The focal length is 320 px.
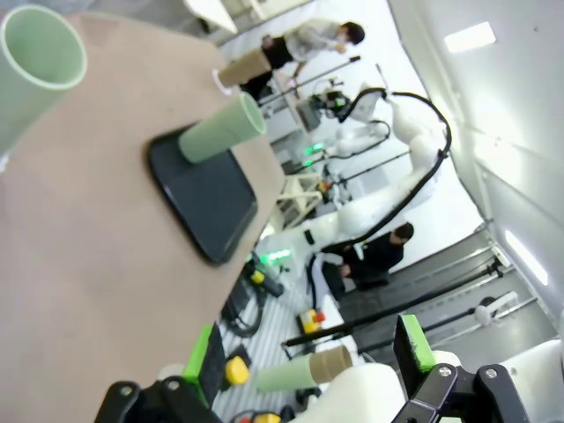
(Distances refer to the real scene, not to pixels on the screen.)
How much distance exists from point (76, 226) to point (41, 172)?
0.256 ft

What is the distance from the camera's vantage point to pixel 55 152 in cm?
31.8

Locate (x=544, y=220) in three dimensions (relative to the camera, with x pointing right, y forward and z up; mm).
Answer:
(2627, 2462, -42)

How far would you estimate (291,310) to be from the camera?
3.762ft

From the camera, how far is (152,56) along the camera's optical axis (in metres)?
0.613

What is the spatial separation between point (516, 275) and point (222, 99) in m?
3.583

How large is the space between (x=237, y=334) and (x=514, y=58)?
8.828ft

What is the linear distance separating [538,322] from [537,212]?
114.7 cm

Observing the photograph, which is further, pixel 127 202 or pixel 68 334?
pixel 127 202

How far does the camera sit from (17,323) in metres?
0.209

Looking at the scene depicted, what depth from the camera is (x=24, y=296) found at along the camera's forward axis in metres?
0.228

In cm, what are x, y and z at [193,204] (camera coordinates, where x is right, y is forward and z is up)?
(-16.7, 57.8, 2.2)

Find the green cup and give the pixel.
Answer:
(35, 71)

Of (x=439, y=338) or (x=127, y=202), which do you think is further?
(x=439, y=338)

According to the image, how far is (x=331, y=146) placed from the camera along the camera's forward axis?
2288 millimetres

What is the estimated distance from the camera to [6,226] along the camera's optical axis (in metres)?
0.231

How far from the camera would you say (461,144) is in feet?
13.389
